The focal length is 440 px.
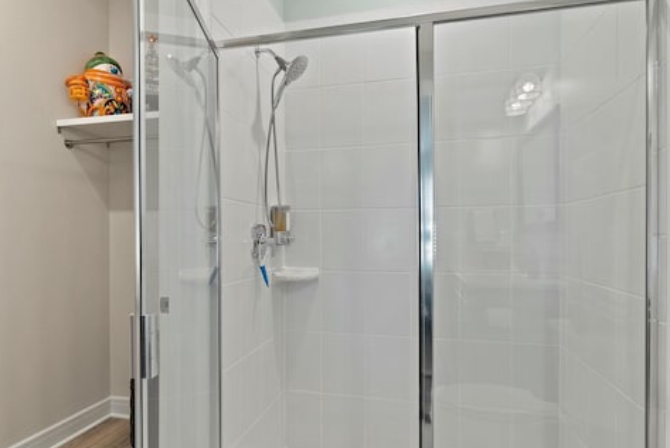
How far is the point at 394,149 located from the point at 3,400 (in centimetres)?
202

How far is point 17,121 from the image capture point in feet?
6.60

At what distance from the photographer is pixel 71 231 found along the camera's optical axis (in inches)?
90.7

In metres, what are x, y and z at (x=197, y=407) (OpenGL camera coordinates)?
(-0.39, -0.52, -1.21)

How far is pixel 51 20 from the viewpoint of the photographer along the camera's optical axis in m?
2.24

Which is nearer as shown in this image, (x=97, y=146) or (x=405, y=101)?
(x=405, y=101)

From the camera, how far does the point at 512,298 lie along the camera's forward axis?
5.50 feet

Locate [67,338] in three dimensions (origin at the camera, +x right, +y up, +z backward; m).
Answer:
(-1.39, -0.59, -2.26)

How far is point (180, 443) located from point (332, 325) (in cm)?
104

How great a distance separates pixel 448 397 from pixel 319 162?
1.14m

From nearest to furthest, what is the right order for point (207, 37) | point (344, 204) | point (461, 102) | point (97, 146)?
1. point (207, 37)
2. point (461, 102)
3. point (344, 204)
4. point (97, 146)

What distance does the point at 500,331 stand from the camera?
66.1 inches

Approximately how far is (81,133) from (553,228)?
2.29 meters

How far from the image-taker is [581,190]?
5.19ft

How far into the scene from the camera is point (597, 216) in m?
1.50

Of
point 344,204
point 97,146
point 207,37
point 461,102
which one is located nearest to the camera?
point 207,37

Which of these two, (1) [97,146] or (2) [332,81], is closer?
(2) [332,81]

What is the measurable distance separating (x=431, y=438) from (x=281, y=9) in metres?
2.00

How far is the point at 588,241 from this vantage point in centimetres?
154

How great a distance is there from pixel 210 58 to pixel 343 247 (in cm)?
99

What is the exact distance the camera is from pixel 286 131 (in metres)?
2.10

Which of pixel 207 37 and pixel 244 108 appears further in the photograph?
pixel 244 108

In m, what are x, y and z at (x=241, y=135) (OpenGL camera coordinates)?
(-0.35, 0.33, -1.69)
